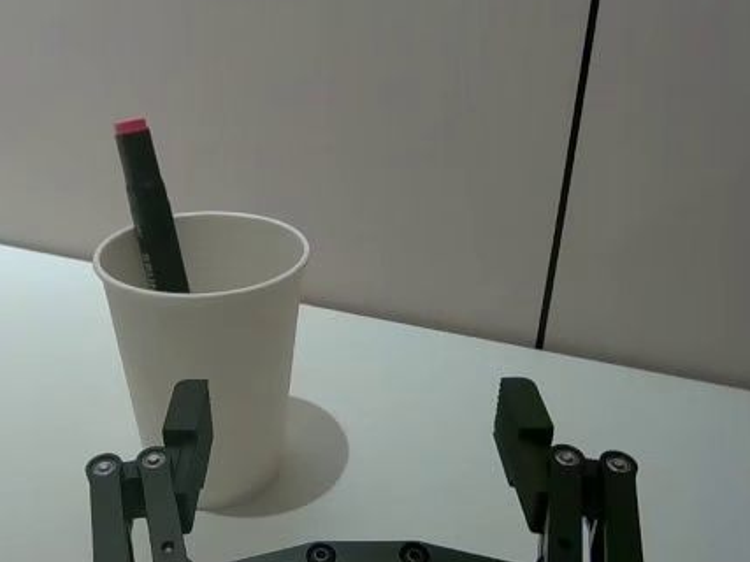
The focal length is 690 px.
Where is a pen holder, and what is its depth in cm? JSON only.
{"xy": [227, 332], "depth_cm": 25.7}
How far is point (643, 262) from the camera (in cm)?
39.4
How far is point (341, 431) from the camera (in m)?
0.357
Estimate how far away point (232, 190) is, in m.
0.476
